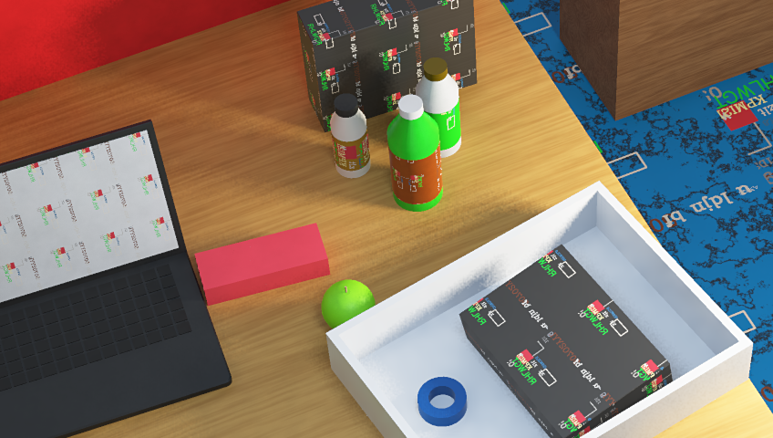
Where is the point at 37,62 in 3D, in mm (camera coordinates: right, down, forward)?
(-473, -212, 2732)

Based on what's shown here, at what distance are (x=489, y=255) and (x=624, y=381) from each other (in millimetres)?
249

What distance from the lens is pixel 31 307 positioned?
99.10 inches

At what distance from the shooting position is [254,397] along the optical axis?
7.966 feet

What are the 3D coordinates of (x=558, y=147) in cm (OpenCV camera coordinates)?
(22.5, -9.4, 264.1)

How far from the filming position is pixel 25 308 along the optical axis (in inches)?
99.09

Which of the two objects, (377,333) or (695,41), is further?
(695,41)

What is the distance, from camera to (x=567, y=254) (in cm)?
242.6

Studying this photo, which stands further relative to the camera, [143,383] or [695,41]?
[695,41]

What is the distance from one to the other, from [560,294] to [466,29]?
1.385 feet

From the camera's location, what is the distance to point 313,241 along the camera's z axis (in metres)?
2.528

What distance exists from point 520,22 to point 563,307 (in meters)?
1.638

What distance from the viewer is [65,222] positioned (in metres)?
2.486

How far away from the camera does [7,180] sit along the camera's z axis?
243.4cm

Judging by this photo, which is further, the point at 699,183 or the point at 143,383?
the point at 699,183

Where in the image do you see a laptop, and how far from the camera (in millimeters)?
(97, 290), 2527 millimeters

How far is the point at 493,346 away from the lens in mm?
2377

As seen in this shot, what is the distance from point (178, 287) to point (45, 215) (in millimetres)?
189
